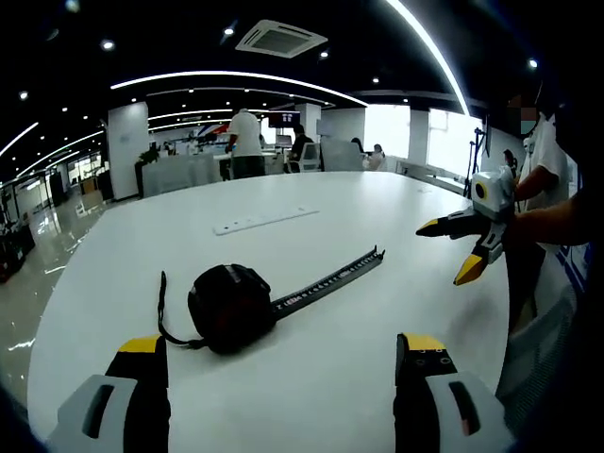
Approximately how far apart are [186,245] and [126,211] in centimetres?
49.4

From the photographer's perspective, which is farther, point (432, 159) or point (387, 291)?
point (432, 159)

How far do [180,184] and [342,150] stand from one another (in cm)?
133.8

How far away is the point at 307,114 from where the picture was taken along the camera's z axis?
5796 mm

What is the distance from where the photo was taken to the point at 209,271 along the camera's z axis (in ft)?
0.595

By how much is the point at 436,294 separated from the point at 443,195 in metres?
1.100

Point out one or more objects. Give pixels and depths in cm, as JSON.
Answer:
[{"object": "tape measure", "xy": [230, 306], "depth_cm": 16.4}, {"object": "blade", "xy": [327, 279], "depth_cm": 29.5}]

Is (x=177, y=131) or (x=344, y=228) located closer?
(x=344, y=228)

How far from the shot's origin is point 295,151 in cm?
340.8

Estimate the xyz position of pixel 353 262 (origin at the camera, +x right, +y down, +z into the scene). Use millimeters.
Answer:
(105, 41, 327)

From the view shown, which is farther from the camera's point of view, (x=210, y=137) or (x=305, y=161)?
(x=210, y=137)

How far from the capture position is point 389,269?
32.8cm

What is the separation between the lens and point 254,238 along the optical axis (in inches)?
16.57

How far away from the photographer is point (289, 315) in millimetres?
240

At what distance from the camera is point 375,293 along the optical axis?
0.906 feet

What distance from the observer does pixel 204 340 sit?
0.190 m

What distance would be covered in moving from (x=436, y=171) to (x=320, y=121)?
424.1 cm

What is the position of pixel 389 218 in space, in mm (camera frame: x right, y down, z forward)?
(294, -61, 552)
